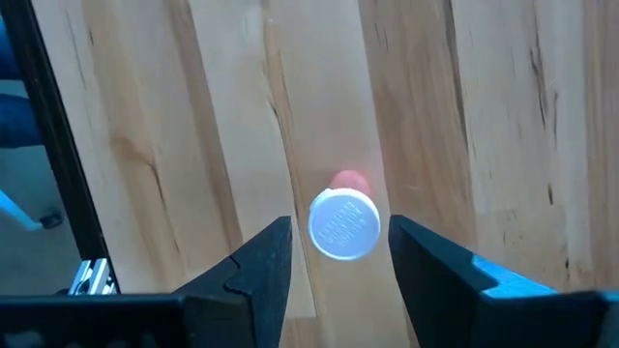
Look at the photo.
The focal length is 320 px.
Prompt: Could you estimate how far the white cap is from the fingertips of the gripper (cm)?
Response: approx. 0.4cm

